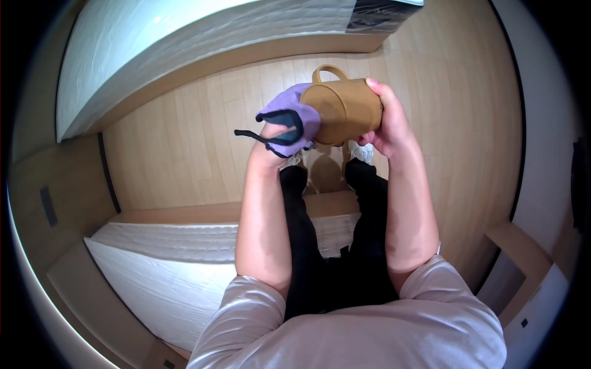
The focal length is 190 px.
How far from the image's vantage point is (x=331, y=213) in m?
0.729

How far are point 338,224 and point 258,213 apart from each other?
1.290 feet

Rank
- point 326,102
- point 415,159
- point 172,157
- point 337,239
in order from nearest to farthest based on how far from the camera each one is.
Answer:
point 326,102
point 415,159
point 337,239
point 172,157

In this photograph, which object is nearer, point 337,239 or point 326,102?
point 326,102

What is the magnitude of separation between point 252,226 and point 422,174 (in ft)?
0.926

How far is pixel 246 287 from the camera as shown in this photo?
0.278 metres

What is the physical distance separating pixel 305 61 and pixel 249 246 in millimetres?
762

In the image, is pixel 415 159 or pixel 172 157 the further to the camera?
pixel 172 157

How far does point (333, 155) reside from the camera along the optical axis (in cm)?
85.7

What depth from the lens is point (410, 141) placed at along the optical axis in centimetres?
23.2

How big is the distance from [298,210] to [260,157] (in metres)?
0.261

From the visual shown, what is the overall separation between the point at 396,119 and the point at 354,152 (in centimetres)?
57.0

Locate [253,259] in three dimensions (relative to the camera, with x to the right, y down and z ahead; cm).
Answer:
(-7.5, 12.6, 30.0)

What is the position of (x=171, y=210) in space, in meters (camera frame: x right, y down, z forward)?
(-0.847, 0.172, 1.056)

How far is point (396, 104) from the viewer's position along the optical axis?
0.212 m

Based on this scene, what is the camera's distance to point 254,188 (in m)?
0.292

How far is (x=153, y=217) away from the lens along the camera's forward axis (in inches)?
43.96

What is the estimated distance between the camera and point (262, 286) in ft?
0.951

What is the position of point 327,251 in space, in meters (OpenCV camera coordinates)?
(0.079, 0.175, 0.477)

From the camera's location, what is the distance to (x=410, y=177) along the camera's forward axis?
254mm

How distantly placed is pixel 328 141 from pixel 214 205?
0.914 metres

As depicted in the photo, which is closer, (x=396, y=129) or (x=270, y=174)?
(x=396, y=129)

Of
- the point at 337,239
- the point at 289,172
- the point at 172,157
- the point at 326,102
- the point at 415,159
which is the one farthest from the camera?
the point at 172,157
